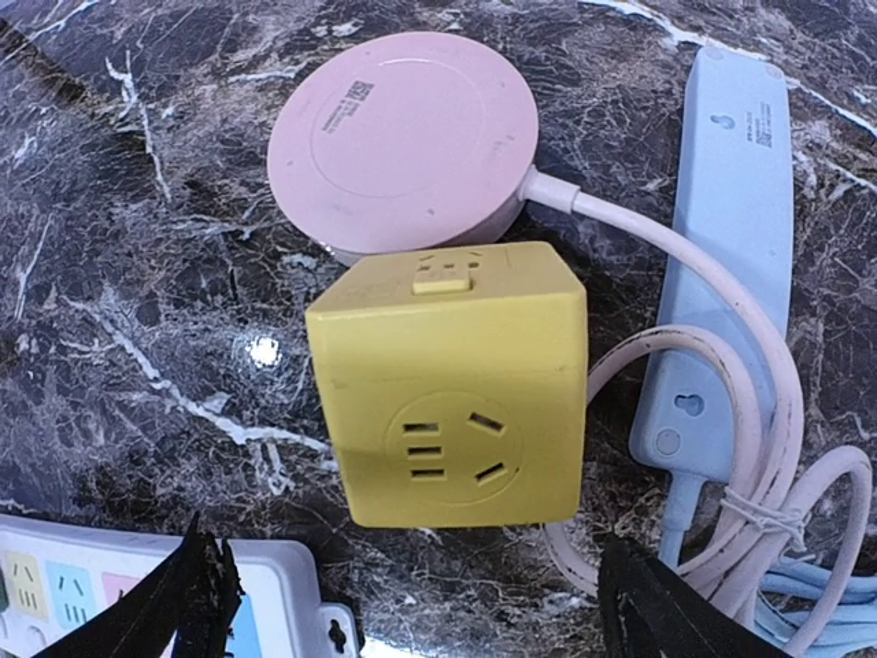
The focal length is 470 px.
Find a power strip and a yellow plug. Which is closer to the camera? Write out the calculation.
Power strip: pixel (65, 572), depth ≈ 14.5 cm
Yellow plug: pixel (448, 350), depth ≈ 8.9 cm
Depths: 8.9 < 14.5
Answer: yellow plug
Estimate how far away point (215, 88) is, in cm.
21.5
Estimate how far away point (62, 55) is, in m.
0.26
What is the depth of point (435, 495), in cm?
9.9
